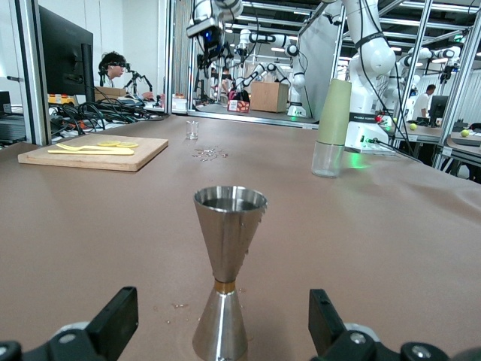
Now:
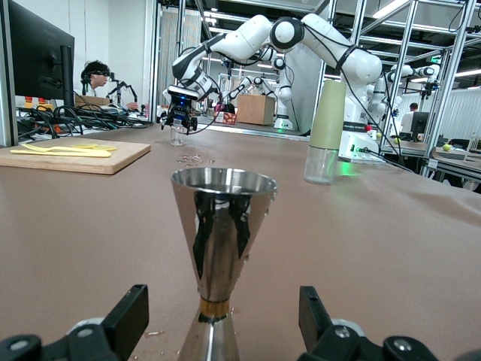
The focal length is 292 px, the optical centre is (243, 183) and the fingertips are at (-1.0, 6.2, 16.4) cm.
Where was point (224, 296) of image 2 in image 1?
[231, 278]
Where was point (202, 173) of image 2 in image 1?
[215, 191]
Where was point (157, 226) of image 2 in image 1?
[178, 219]
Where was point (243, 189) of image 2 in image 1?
[244, 203]
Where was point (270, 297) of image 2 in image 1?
[272, 281]
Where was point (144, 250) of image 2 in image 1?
[169, 241]
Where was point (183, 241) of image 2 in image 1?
[201, 235]
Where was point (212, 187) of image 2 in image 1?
[221, 202]
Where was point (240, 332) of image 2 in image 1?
[245, 306]
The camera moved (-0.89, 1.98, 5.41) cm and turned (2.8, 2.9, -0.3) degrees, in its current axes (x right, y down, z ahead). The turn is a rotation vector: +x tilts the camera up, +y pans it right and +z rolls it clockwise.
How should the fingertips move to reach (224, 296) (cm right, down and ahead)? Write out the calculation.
In image 1: (231, 278)
Lens distortion: small
Corrected for the turn = (231, 278) rotated by (-2.8, -2.9, 0.3) degrees = (215, 294)
Parallax in x = 215 - 224 = -9 px, too small to triangulate
Estimated depth ≈ 13.9 cm
Right of the camera = (x - centre x) * depth / focal length = (224 - 243) * 13.9 / 292 = -0.9 cm
Down from the camera = (y - centre y) * depth / focal length = (296 - 183) * 13.9 / 292 = 5.4 cm
Offset = (right, down, depth) - fingertips = (-0.9, 5.4, 13.9) - (-1.0, 6.2, 16.4) = (0.1, -0.8, -2.5) cm
Between the fingers? maybe
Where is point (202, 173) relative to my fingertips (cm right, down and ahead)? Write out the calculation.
In image 1: (215, 191)
Lens distortion: small
Corrected for the turn = (215, 191) rotated by (-2.8, -2.9, 0.3) degrees = (200, 205)
Parallax in y = 205 - 173 = 32 px
Pixels from centre = 205 - 183 = 22 px
Depth = (focal length * move down - pixels from centre * move ahead) / parallax = (292 * 1.98 - 22 * 5.41) / 32 = (578.16 - 119.02) / 32 = 459.14 / 32 = 14.3 cm
Right of the camera = (x - centre x) * depth / focal length = (202 - 243) * 14.3 / 292 = -2.0 cm
Down from the camera = (y - centre y) * depth / focal length = (173 - 183) * 14.3 / 292 = -0.5 cm
Offset = (right, down, depth) - fingertips = (-2.0, -0.5, 14.3) - (-1.0, 6.2, 16.4) = (-1.0, -6.7, -2.1) cm
Between the fingers? no
